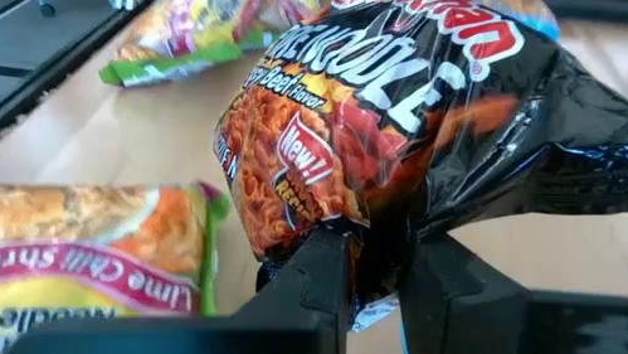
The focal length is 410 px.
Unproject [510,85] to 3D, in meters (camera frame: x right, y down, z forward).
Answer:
(0.042, -0.020, 0.087)

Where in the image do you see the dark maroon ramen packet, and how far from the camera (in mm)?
(420, 142), 84 mm

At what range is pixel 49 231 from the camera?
0.172 meters

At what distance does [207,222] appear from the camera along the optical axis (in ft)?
0.654

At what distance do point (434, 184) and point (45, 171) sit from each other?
25.1 centimetres

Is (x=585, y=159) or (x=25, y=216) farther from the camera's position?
(x=25, y=216)

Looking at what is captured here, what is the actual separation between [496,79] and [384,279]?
50 millimetres

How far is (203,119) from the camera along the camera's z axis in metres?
0.296

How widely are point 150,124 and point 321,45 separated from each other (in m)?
0.212

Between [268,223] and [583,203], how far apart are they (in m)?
0.072

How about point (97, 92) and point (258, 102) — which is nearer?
point (258, 102)

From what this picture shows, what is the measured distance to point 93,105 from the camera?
0.301m

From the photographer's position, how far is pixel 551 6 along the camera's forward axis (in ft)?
1.559

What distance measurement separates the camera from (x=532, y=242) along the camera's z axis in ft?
0.758

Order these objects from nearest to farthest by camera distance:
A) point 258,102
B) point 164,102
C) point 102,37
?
point 258,102 < point 164,102 < point 102,37

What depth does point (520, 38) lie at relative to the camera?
92 mm

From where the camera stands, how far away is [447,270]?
0.073 meters

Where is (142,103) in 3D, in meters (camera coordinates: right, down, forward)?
(-0.127, -0.054, 0.305)
